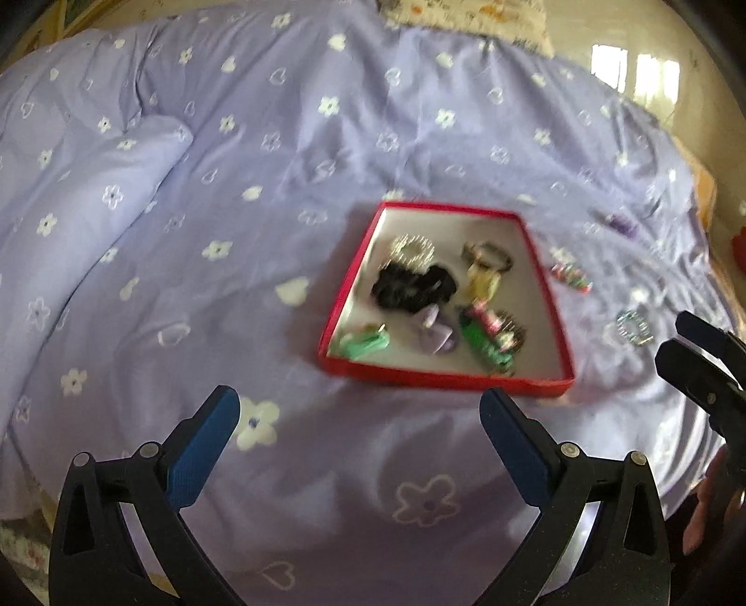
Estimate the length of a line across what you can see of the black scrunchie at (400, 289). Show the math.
True size ~ 8.4 cm
Opposite edges: (373, 286), (456, 290)
Apparent size = sqrt((456 - 373)**2 + (290 - 286)**2) = 83 px
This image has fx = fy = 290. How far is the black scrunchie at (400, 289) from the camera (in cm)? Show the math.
Distance = focal length * true size / apparent size = 290 * 8.4 / 83 = 29.3 cm
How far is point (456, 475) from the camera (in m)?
0.142
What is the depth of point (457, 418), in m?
0.171
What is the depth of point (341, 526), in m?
0.135
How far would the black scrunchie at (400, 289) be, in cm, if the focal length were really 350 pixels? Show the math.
Distance = focal length * true size / apparent size = 350 * 8.4 / 83 = 35.4 cm
